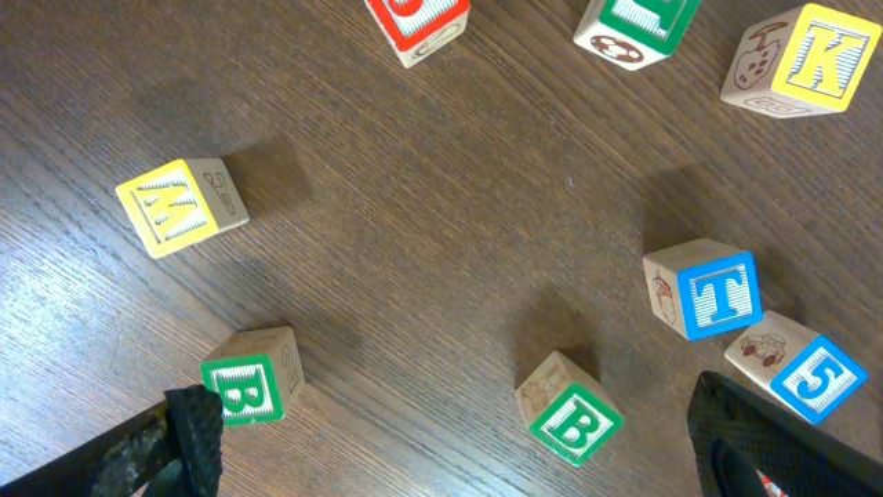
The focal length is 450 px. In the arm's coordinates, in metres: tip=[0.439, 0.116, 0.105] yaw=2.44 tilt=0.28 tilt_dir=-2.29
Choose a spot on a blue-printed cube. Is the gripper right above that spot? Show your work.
Blue-printed cube: pixel (700, 274)
Spot straight below the gripper: (439, 279)
Offset right in the picture: about 0.102 m
Offset up in the picture: about 0.010 m
Picture right, in the arm's axes = (cos(yaw), sin(yaw)) = (cos(2.44), sin(2.44)) = (-0.764, 0.645)
Picture up, in the arm's axes = (-sin(yaw), cos(yaw)) = (-0.645, -0.764)
Move = offset right * picture right + offset up * picture up = 0.102 * (-0.764, 0.645) + 0.010 * (-0.645, -0.764) = (-0.084, 0.058) m
Target = tip + move = (0.439, 0.116) + (-0.084, 0.058) = (0.355, 0.174) m
Distance to move = sqrt((-0.084)^2 + 0.058^2) = 0.102 m
Lined up (within 0.02 m)? 0.102 >= 0.02, so no
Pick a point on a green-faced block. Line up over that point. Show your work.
Green-faced block: pixel (253, 370)
Spot straight below the gripper: (439, 279)
Offset right in the picture: about -0.075 m
Offset up in the picture: about -0.032 m
Picture right, in the arm's axes = (cos(yaw), sin(yaw)) = (cos(2.44), sin(2.44)) = (-0.764, 0.645)
Picture up, in the arm's axes = (-sin(yaw), cos(yaw)) = (-0.645, -0.764)
Move = offset right * picture right + offset up * picture up = -0.075 * (-0.764, 0.645) + (-0.032) * (-0.645, -0.764) = (0.078, -0.024) m
Target = tip + move = (0.439, 0.116) + (0.078, -0.024) = (0.517, 0.092) m
Distance to move = sqrt(0.078^2 + (-0.024)^2) = 0.082 m
Lined up before moving (within 0.02 m)? 0.082 >= 0.02, so no
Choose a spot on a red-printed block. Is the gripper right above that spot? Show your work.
Red-printed block: pixel (421, 22)
Spot straight below the gripper: (439, 279)
Offset right in the picture: about -0.007 m
Offset up in the picture: about 0.100 m
Picture right, in the arm's axes = (cos(yaw), sin(yaw)) = (cos(2.44), sin(2.44)) = (-0.764, 0.645)
Picture up, in the arm's axes = (-sin(yaw), cos(yaw)) = (-0.645, -0.764)
Move = offset right * picture right + offset up * picture up = -0.007 * (-0.764, 0.645) + 0.100 * (-0.645, -0.764) = (-0.059, -0.081) m
Target = tip + move = (0.439, 0.116) + (-0.059, -0.081) = (0.380, 0.035) m
Distance to move = sqrt((-0.059)^2 + (-0.081)^2) = 0.100 m
Lined up (within 0.02 m)? 0.100 >= 0.02, so no
